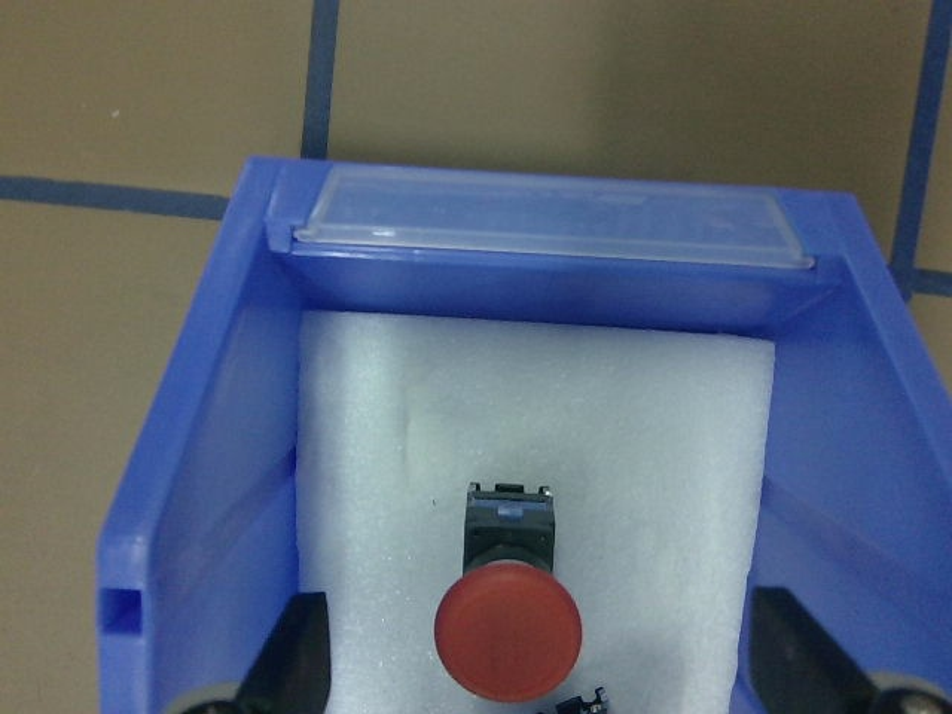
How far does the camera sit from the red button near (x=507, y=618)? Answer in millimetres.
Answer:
177 millimetres
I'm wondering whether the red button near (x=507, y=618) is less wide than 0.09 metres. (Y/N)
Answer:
Y
